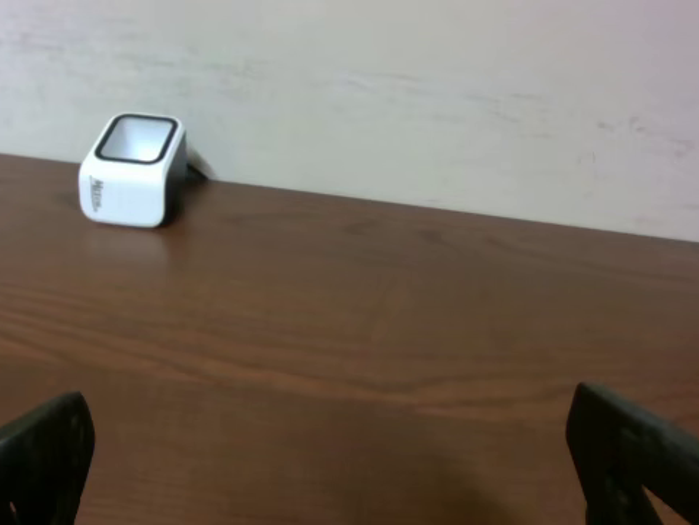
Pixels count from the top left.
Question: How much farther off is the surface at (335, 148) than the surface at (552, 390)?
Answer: Around 0.228 m

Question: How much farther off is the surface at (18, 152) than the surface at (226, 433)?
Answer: Around 0.315 m

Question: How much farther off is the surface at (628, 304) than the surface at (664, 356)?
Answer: Around 0.067 m

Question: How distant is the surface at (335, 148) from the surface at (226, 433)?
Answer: Around 0.390 m

